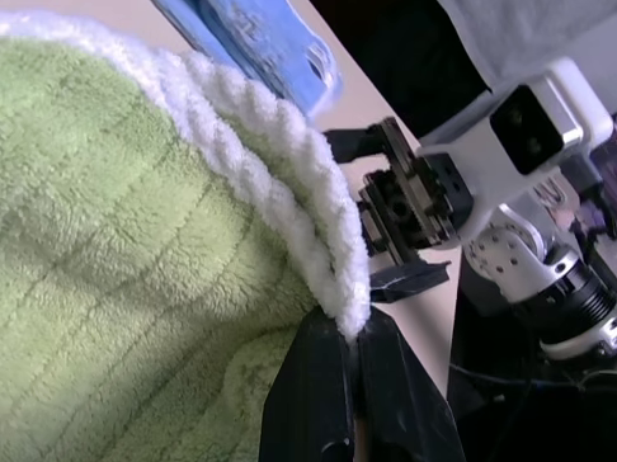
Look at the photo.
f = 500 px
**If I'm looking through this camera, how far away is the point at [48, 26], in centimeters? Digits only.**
12.3

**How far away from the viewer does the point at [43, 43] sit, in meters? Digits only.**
0.121

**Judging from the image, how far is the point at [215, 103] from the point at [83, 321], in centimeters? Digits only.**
6.6

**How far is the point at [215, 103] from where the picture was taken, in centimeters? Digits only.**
13.4

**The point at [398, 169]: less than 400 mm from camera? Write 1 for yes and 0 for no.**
1

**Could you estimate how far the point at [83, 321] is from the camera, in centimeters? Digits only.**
12.4

